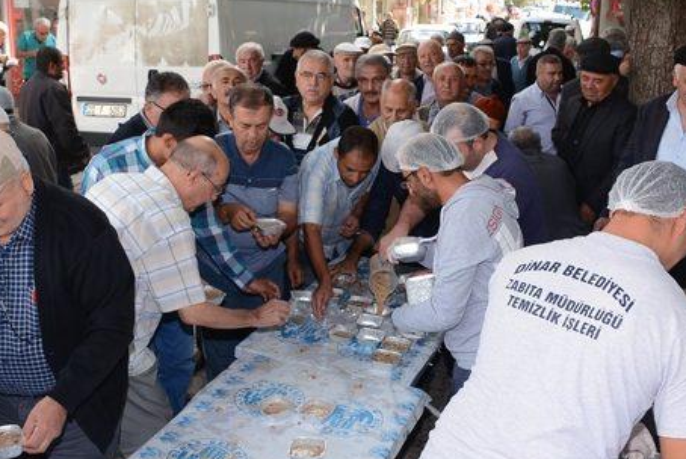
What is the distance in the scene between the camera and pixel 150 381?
289 centimetres

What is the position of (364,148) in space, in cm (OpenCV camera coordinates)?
(11, -41, 373)

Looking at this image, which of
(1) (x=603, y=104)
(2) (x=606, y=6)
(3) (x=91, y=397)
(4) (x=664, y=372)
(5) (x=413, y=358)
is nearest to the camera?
(4) (x=664, y=372)

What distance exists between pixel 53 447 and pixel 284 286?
1914mm

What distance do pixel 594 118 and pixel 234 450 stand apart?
3845 millimetres

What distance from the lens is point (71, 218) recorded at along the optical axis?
2338 millimetres

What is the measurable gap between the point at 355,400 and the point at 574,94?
3825 mm

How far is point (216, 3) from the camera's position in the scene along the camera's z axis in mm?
7586

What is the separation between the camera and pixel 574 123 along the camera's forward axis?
5404 millimetres

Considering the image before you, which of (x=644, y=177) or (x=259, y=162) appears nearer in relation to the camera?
(x=644, y=177)

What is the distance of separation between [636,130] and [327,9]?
7.34 m

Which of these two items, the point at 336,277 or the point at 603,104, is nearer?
the point at 336,277

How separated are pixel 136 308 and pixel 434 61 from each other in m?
5.56

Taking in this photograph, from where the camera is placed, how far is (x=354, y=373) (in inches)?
117

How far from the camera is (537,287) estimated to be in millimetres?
1845

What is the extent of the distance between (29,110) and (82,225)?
4.60 metres

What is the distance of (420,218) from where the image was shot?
13.9ft

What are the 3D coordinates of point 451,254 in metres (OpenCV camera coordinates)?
(0.38, 0.09, 2.62)

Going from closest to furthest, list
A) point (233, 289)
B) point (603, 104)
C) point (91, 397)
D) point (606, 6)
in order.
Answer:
point (91, 397) → point (233, 289) → point (603, 104) → point (606, 6)

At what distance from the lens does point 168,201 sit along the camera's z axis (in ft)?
8.57

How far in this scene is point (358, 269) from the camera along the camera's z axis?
4.30 metres

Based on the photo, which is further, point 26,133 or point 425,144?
point 26,133

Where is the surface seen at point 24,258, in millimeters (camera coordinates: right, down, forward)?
(-1013, 94, 2305)
